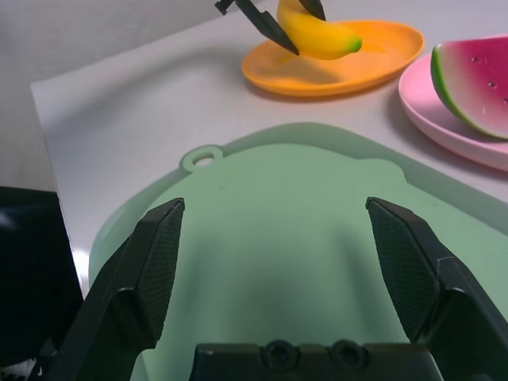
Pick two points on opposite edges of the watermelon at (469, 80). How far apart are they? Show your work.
Physical size ≈ 5.5 cm
Edges: (469, 40), (469, 124)
Apparent size = 124 - 40 = 84 px
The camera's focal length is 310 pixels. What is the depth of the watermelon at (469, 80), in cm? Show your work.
Distance = focal length × physical size / apparent size = 310 × 5.5 / 84 = 20.3 cm
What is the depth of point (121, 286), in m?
0.078
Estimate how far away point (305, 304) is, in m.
0.153
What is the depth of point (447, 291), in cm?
7.6
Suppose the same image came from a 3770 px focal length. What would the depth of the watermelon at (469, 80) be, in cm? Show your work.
Distance = focal length × physical size / apparent size = 3770 × 5.5 / 84 = 246.8 cm
